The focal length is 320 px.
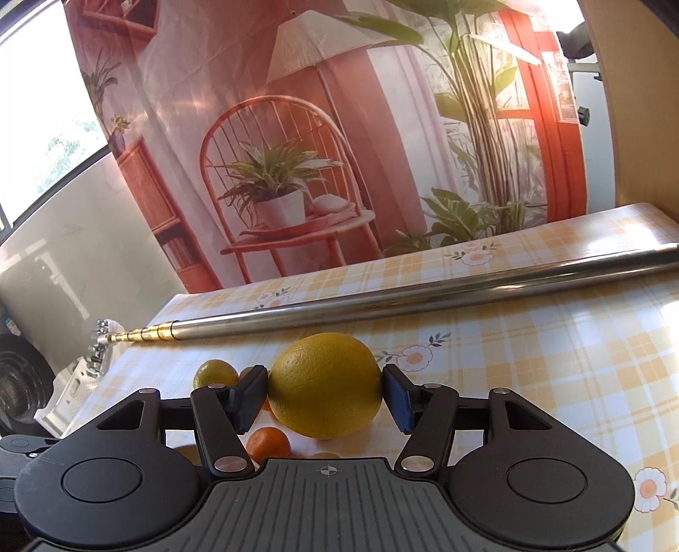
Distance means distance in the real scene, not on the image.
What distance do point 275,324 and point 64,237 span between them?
1266 mm

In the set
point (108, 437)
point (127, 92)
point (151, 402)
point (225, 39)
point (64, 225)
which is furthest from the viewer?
point (64, 225)

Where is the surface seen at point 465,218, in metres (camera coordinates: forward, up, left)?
(0.628, 0.171, -0.303)

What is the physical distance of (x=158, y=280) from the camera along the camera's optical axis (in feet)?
4.11

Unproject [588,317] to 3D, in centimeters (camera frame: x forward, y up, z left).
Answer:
(20.1, -1.7, -22.3)

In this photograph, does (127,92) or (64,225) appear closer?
(127,92)

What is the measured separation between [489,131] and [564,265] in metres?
0.41

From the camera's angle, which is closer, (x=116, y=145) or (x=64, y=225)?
(x=116, y=145)

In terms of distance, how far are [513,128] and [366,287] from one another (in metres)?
0.45

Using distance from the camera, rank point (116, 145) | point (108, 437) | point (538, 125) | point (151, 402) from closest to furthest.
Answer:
1. point (108, 437)
2. point (151, 402)
3. point (538, 125)
4. point (116, 145)

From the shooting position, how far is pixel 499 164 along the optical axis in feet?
1.74

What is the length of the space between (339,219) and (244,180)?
0.26m

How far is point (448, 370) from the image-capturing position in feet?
0.77

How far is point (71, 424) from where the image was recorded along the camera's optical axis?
1.180ft

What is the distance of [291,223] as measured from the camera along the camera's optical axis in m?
0.79

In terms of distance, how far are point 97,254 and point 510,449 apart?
4.813 ft

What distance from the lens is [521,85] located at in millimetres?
411

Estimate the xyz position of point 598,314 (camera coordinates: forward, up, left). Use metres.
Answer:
(0.198, -0.015, -0.233)

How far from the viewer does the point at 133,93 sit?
2.128 feet

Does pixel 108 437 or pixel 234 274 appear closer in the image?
pixel 108 437

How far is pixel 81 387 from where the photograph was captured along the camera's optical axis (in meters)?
0.94

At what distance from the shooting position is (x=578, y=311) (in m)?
0.21

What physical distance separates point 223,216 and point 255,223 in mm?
102
